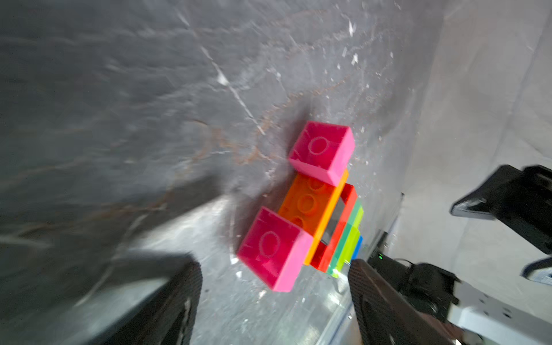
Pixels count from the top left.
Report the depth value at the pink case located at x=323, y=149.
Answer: Approx. 11.8 cm
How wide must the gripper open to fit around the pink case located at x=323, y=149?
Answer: Approx. 3.5 cm
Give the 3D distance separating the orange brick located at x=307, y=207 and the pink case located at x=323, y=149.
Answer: Approx. 3.6 cm
